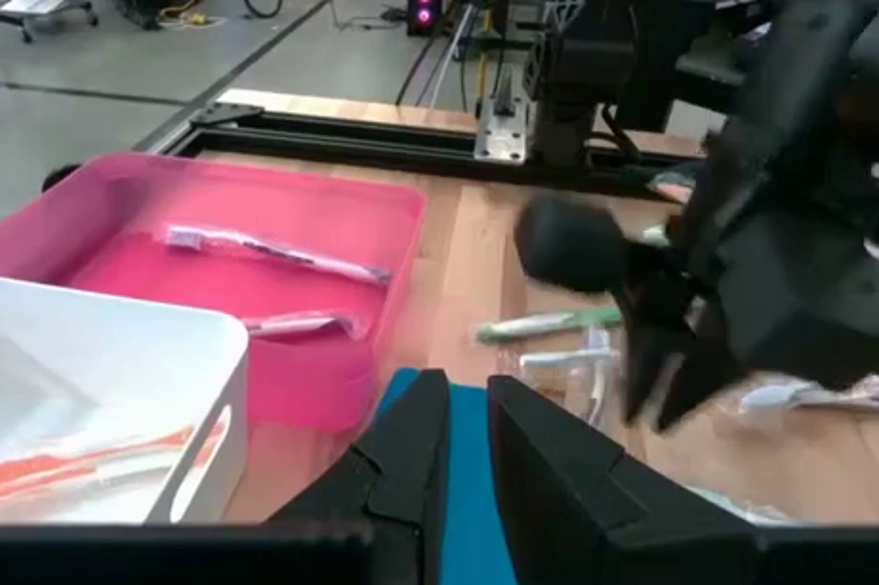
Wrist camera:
The separation between the fingertips and the toothbrush at <187, 237> measures 41.8 cm.
The separation between the fingertips and the white bin at <14, 366> measures 33.3 cm.
